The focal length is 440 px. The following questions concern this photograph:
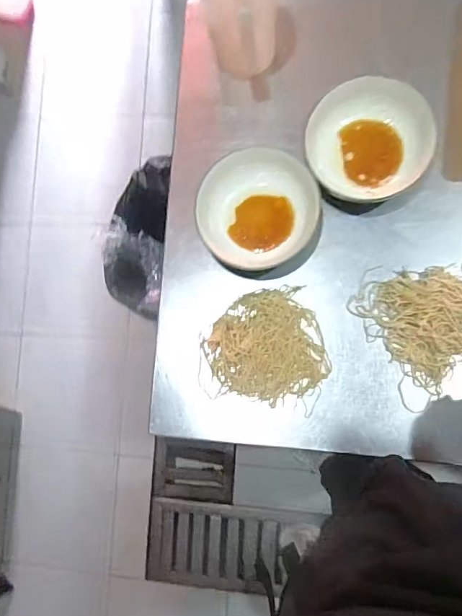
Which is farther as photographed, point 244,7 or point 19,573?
point 19,573

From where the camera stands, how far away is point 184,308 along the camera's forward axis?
0.68 metres

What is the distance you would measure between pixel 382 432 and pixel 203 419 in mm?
258

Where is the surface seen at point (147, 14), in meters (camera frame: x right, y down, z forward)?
(-0.300, -1.020, 1.712)

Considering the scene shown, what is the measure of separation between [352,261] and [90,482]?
119.7cm

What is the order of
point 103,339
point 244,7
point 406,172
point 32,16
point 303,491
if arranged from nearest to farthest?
point 244,7
point 406,172
point 303,491
point 103,339
point 32,16

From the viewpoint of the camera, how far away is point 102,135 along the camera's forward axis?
1.58 m

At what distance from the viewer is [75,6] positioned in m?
1.75

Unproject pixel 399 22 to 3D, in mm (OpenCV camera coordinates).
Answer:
(257, -429, 750)

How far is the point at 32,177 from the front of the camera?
1.62m

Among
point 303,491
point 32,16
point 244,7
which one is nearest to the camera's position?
point 244,7

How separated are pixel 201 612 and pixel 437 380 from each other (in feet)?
3.81

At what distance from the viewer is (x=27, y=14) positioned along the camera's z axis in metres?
1.79

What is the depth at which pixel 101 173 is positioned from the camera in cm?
156.9

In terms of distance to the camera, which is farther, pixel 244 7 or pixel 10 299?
pixel 10 299

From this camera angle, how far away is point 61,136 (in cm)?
161.4

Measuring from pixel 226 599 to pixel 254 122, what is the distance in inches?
52.62

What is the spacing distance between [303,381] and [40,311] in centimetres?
123.3

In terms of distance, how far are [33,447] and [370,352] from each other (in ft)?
4.22

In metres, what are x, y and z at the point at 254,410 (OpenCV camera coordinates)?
(0.035, 0.153, 0.641)

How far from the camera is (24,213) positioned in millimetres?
1620

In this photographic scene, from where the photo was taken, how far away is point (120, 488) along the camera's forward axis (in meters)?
1.41

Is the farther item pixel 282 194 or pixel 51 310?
pixel 51 310
